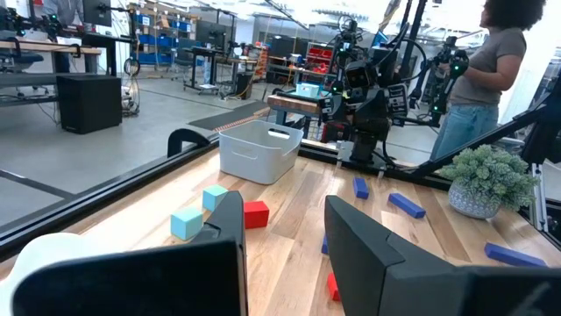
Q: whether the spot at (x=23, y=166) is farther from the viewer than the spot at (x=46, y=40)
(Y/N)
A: N
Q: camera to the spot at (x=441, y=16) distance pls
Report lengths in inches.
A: approximately 117.1 inches
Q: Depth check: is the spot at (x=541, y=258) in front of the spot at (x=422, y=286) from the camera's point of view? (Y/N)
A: N
